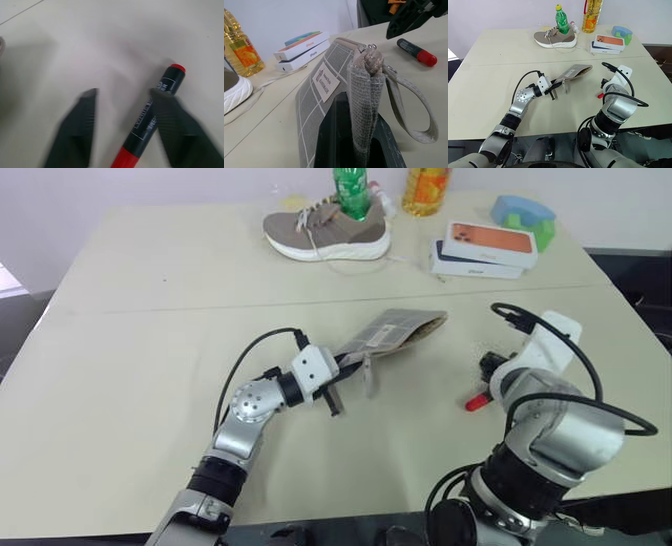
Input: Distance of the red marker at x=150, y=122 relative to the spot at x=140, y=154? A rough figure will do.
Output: About 28 mm
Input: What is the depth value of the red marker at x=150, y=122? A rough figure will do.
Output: About 122 mm
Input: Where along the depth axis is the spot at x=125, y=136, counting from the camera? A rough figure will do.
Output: About 132 mm
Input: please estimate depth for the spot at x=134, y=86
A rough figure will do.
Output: About 146 mm
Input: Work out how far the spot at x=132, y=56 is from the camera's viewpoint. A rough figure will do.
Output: About 159 mm
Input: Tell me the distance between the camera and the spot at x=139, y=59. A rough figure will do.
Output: About 156 mm
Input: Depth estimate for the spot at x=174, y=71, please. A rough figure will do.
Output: About 134 mm
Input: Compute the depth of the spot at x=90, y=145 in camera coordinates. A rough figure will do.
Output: About 70 mm
